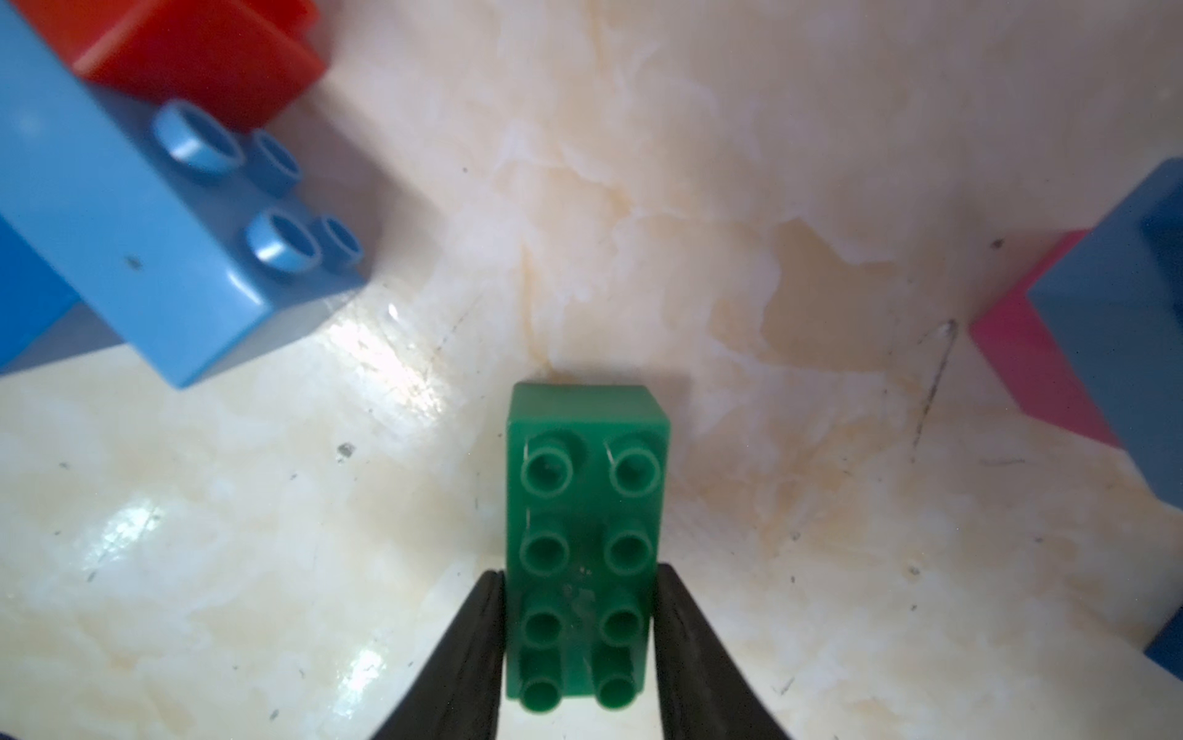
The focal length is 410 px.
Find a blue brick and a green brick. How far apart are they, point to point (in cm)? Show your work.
Blue brick: at (178, 235), depth ~ 5.4 cm
Green brick: at (585, 435), depth ~ 8.0 cm
Offset across the image ~ 6.1 cm
Depth offset = 8.0 - 5.4 = 2.6 cm
Distance = sqrt(offset across the image**2 + depth offset**2) = sqrt(6.1**2 + 2.6**2) = 6.6 cm
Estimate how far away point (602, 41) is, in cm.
8.1
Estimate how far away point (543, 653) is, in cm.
8.8
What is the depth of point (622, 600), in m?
0.09
